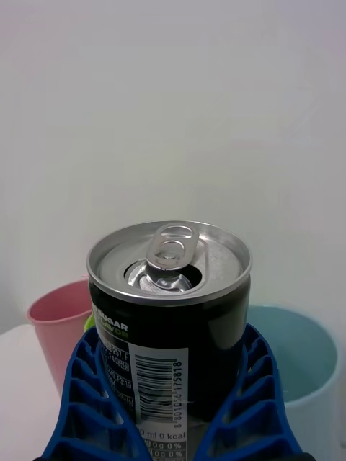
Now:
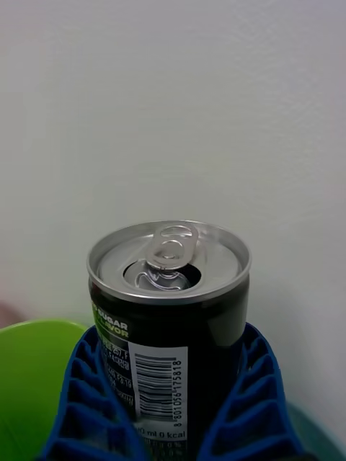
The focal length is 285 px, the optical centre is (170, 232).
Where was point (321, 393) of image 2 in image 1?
[326, 321]
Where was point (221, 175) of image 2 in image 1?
[263, 197]
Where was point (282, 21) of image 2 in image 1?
[287, 132]
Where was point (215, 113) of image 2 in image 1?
[259, 169]
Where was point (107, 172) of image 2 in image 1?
[202, 198]
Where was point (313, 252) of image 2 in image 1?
[311, 234]
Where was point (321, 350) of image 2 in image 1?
[322, 292]
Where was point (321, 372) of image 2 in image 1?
[324, 306]
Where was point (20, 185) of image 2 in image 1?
[148, 206]
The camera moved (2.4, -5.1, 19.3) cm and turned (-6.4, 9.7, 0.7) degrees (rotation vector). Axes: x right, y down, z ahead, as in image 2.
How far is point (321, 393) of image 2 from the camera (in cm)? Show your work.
Match in image 1: (326, 321)
Lens distortion: too large to triangulate
Estimated depth ≈ 20.9 cm
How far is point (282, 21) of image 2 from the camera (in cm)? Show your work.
Match in image 1: (287, 132)
Lens distortion: too large to triangulate
Estimated depth ≈ 13.8 cm
